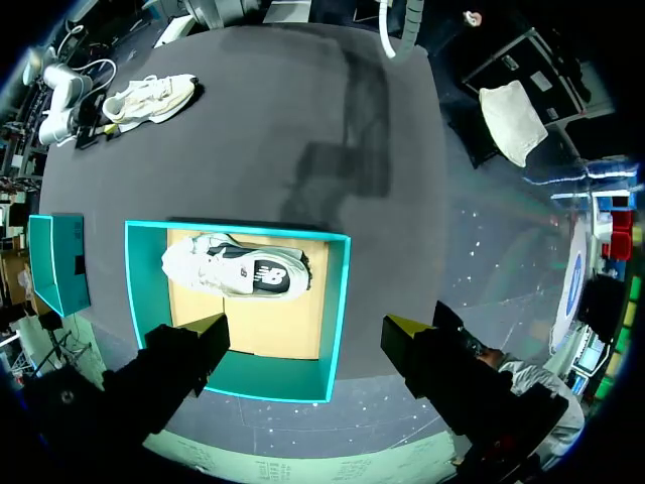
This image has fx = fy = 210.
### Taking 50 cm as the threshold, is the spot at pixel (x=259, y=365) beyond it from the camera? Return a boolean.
False

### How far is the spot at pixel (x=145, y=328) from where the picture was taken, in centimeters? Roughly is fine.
Looks like 29 cm.

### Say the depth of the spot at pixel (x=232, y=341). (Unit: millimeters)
It's 414 mm away.

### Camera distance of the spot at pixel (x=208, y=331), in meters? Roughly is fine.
Maybe 0.08 m.

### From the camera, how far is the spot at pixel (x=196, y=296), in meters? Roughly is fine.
About 0.40 m from the camera.

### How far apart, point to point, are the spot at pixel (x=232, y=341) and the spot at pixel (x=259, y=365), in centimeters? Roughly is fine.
Around 8 cm, point to point.

